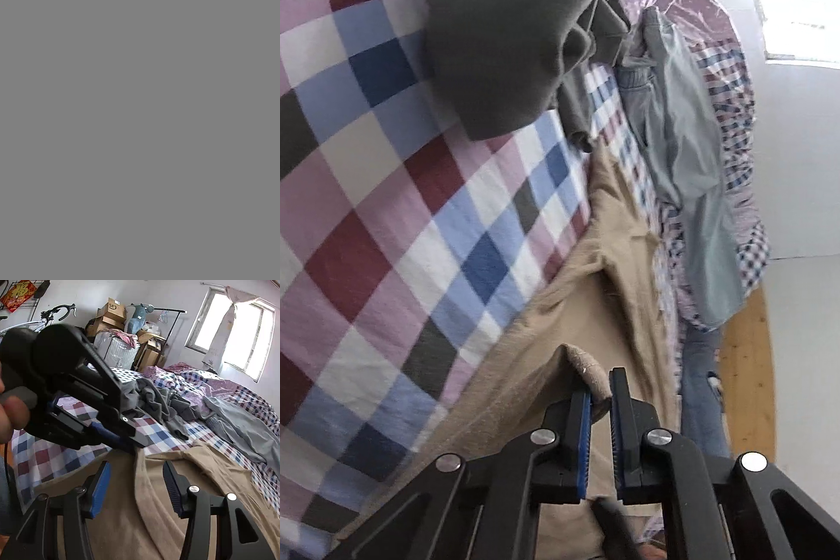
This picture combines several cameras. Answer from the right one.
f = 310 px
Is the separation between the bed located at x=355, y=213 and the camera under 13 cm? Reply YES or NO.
YES
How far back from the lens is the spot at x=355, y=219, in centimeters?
About 8.2 cm from the camera.
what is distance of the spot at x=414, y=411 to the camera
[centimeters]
The depth is 10.1 cm.
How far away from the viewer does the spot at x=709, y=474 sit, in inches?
About 2.5 in.
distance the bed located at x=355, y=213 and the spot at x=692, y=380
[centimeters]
Just about 106.3 cm.
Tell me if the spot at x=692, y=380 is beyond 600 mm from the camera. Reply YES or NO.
YES
